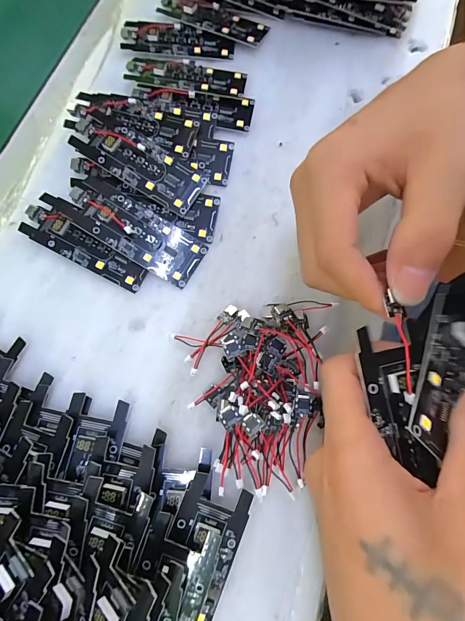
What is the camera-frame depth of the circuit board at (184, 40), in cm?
29.4
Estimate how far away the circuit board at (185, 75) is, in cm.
27.9
